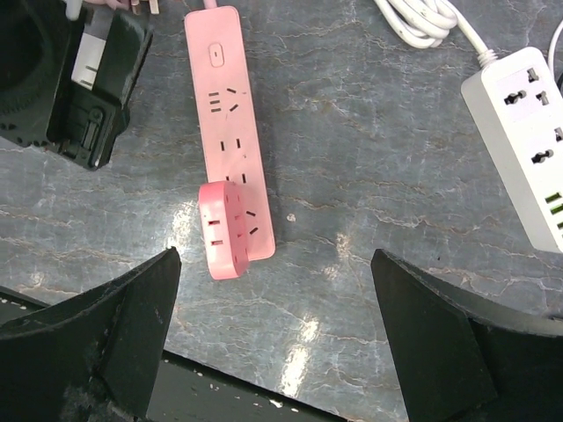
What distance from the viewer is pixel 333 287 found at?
0.297 metres

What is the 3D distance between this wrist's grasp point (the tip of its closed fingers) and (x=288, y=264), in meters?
0.151

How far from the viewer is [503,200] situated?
0.288 meters

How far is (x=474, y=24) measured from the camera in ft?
0.938

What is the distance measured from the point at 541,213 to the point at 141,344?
0.290 m

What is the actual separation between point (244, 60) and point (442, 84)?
0.167 m

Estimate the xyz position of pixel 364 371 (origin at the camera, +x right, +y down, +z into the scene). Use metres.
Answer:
(0.073, 0.139, 0.297)

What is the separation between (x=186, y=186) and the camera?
30.0 centimetres

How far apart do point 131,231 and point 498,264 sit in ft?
1.045

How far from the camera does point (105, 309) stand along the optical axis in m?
0.088

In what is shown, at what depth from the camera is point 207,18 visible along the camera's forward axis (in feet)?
0.879

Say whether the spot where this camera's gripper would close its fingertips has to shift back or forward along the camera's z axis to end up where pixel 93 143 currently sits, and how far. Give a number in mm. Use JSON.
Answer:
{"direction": "forward", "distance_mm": 67}

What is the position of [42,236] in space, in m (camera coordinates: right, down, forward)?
(-0.215, 0.023, 0.308)

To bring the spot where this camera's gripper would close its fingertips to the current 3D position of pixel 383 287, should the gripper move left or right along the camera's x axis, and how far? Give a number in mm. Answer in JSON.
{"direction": "right", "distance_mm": 43}

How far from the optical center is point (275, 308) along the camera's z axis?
0.299m

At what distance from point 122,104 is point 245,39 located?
0.136 m

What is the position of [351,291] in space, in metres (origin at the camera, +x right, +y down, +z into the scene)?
(0.061, 0.069, 0.296)

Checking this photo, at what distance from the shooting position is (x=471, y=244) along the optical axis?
0.952 ft

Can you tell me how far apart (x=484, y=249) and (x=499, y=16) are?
196mm

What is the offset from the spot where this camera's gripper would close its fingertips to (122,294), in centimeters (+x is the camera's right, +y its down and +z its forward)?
(-4.3, 0.3, -5.2)

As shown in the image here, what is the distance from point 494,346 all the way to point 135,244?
0.958 ft

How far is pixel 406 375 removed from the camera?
0.112 meters
